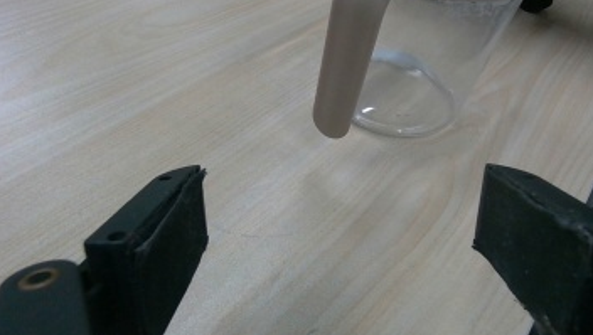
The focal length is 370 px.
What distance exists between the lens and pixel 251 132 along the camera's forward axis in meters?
0.181

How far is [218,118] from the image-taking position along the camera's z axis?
0.185 m

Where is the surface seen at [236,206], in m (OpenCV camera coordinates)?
(-0.025, 0.016, 0.155)

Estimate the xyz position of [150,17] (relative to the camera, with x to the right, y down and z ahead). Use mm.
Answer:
(-94, -97, 235)

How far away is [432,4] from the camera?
0.129 m

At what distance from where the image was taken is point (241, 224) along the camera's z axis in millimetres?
149

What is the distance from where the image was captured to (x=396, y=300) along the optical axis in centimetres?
13.4

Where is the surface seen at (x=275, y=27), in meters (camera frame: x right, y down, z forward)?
(-0.014, -0.093, 0.240)

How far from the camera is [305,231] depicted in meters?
0.149

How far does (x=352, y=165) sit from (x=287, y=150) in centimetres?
3.2

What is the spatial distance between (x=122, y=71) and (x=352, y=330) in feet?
0.573

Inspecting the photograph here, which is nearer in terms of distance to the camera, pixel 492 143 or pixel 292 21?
pixel 492 143

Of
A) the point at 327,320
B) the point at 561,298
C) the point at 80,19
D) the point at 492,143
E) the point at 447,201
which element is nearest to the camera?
the point at 561,298

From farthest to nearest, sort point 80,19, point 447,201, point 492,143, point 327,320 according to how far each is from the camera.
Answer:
point 80,19 → point 492,143 → point 447,201 → point 327,320

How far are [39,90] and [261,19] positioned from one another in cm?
13.6

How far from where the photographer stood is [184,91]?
19.5 cm

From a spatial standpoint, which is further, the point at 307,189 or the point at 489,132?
the point at 489,132

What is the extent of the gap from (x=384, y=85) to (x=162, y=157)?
0.106 m

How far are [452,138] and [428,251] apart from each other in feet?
0.228

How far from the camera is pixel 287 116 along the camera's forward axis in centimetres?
19.0

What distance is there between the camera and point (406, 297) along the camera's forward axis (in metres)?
0.135
